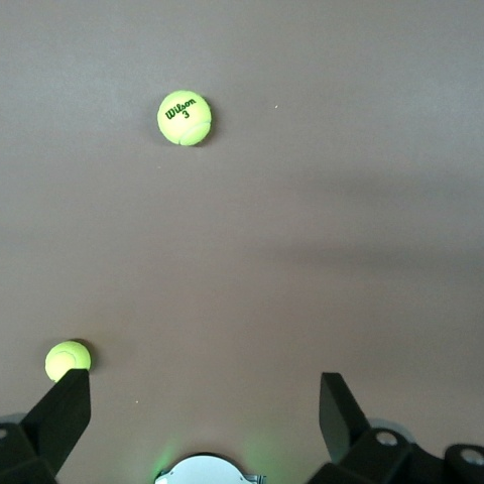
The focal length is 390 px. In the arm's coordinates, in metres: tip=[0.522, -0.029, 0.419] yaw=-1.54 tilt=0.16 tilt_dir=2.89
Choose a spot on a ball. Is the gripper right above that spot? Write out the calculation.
Ball: pixel (185, 113)
Going straight down, the gripper lands at: (236, 218)
Error right in the image ≈ -0.059 m
Error up in the image ≈ 0.143 m
Image right, in the arm's axes = (cos(yaw), sin(yaw)) = (cos(-1.54), sin(-1.54)) = (0.031, -1.000)
Image up, in the arm's axes = (-sin(yaw), cos(yaw)) = (1.000, 0.031)
Move = error right × image right + error up × image up = -0.059 × (0.031, -1.000) + 0.143 × (1.000, 0.031) = (0.141, 0.063) m
New position = tip + move = (0.522, -0.029) + (0.141, 0.063) = (0.663, 0.034) m
Distance to move = √(0.141² + 0.063²) = 0.154 m
Lined up (within 0.02 m)? 0.154 ≥ 0.02, so no
